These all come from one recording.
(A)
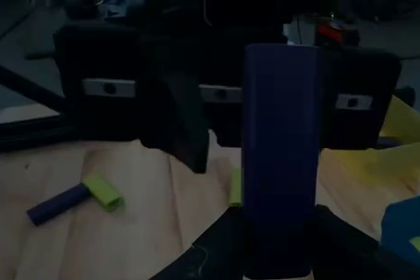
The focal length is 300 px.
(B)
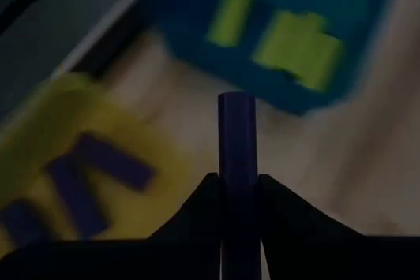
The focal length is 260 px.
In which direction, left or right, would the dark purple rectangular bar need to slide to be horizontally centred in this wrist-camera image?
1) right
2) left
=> 1
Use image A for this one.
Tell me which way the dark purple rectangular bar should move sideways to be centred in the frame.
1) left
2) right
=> 1
